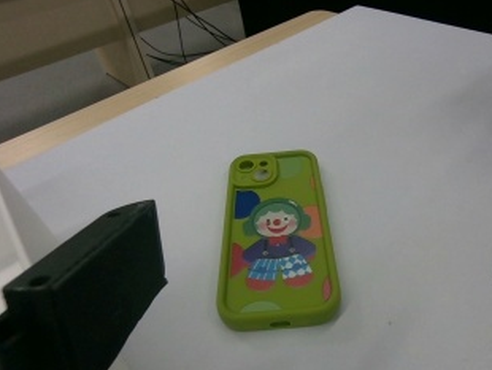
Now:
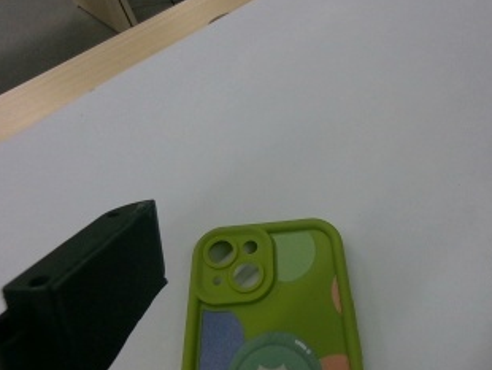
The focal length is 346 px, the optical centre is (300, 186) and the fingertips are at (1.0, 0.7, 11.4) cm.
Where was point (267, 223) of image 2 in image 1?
[273, 152]
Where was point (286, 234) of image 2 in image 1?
[285, 158]
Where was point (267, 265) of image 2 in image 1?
[273, 170]
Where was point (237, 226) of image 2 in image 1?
[255, 154]
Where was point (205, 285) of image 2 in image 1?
[237, 178]
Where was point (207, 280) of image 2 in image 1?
[238, 177]
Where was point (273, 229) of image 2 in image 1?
[277, 155]
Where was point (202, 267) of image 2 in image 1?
[235, 172]
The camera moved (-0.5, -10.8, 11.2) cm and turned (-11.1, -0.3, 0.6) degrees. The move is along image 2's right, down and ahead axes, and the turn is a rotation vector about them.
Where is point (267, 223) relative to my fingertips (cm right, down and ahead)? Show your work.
Match in image 1: (273, 152)
Lens distortion: small
Corrected for the turn = (273, 152) rotated by (11.1, 0.3, -0.6) degrees = (273, 82)
Shift in y = 82 − 223 = -141 px
Pixels from centre = 82 − 186 = -104 px
Depth = (focal length × move down − pixels from centre × move ahead) / shift = (346 × (-10.8) − (-104) × 11.2) / (-141) = (-3736.8 − (-1164.8)) / (-141) = -2572 / (-141) = 18.2 cm
Right of the camera = (x − centre x) × depth / focal length = (267 − 300) × 18.2 / 346 = -1.7 cm
Down from the camera = (y − centre y) × depth / focal length = (223 − 186) × 18.2 / 346 = 1.9 cm
Offset = (right, down, depth) − fingertips = (-1.7, 1.9, 18.2) − (1.0, 0.7, 11.4) = (-2.7, 1.2, 6.8) cm
Between the fingers? no
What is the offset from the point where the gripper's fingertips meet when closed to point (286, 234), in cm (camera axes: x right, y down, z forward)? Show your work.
Match in image 1: (285, 158)
Lens distortion: small
Corrected for the turn = (285, 158) rotated by (11.1, 0.3, -0.6) degrees = (286, 89)
Shift in y = 89 − 234 = -145 px
Pixels from centre = 89 − 186 = -97 px
Depth = (focal length × move down − pixels from centre × move ahead) / shift = (346 × (-10.8) − (-97) × 11.2) / (-145) = (-3736.8 − (-1086.4)) / (-145) = -2650.4 / (-145) = 18.3 cm
Right of the camera = (x − centre x) × depth / focal length = (286 − 300) × 18.3 / 346 = -0.7 cm
Down from the camera = (y − centre y) × depth / focal length = (234 − 186) × 18.3 / 346 = 2.5 cm
Offset = (right, down, depth) − fingertips = (-0.7, 2.5, 18.3) − (1.0, 0.7, 11.4) = (-1.7, 1.8, 6.9) cm
Between the fingers? no
